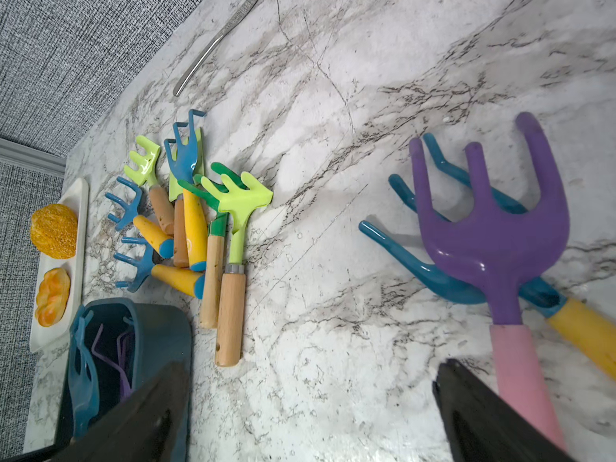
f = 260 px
Q: Where does the teal rake at x=434, y=281 sit, left or right, with respect to the gripper?
A: right
Q: Is the gripper currently to the right of the glossy purple rake at x=491, y=243, so that it must move left?
A: no
Q: how far ahead of the gripper tips is the glossy purple rake at x=491, y=243 along its axis
A rough figure will do.
A: approximately 7 centimetres
